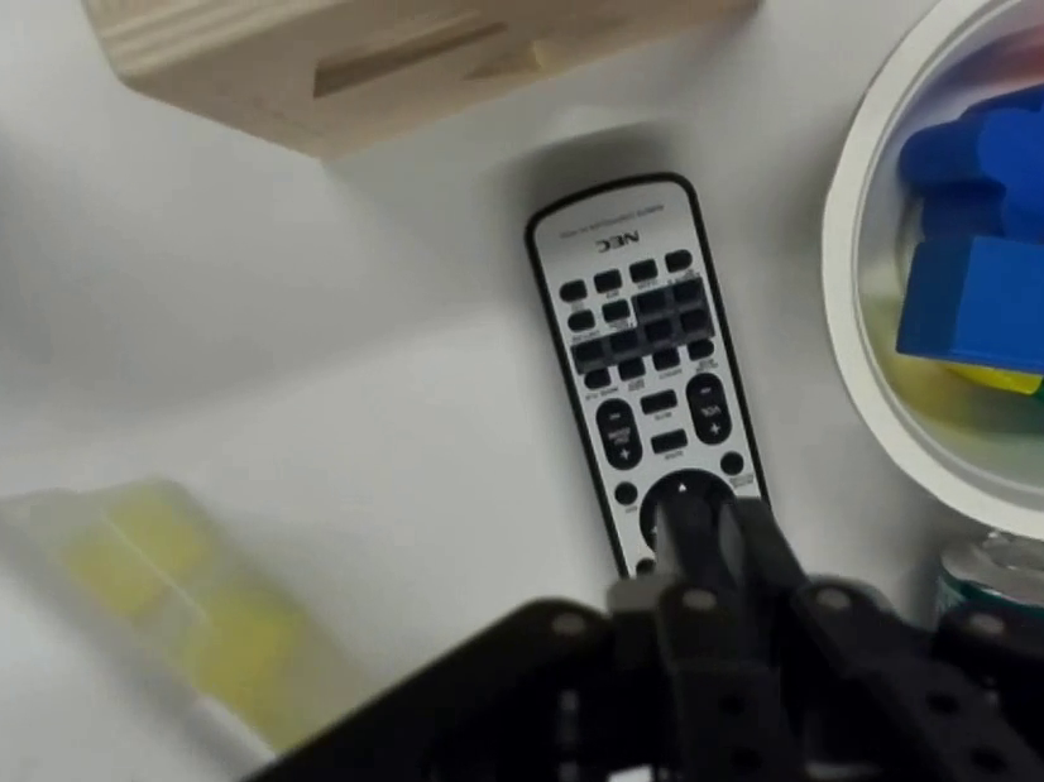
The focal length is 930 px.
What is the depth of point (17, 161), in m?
0.265
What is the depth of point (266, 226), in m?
0.272
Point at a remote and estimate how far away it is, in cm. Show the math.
Position in the image: (617, 241)
Endpoints: (568, 394), (732, 350)
Apparent size = √((732 - 568)² + (394 - 350)²) = 170 px
Physical size ≈ 5.0 cm
Depth = focal length · physical size / apparent size = 930 · 5.0 / 170 = 27.4 cm
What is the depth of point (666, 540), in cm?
15.6
